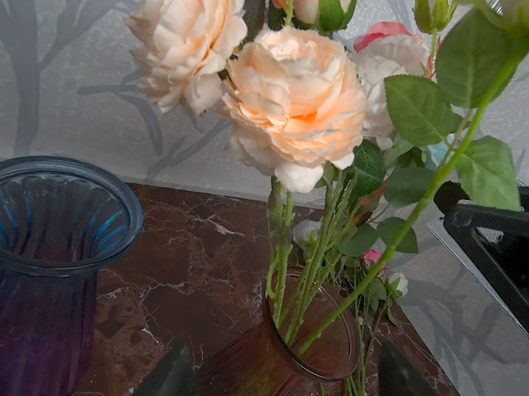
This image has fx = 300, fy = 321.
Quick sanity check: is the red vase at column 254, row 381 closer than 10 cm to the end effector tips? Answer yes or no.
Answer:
no
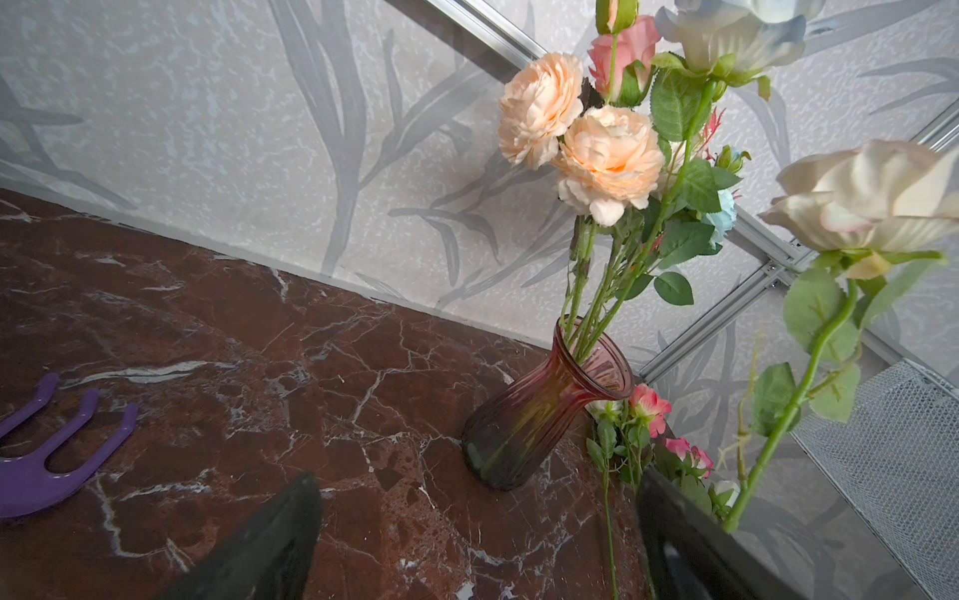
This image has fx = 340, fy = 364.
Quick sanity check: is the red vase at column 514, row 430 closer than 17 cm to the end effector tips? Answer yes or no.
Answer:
no
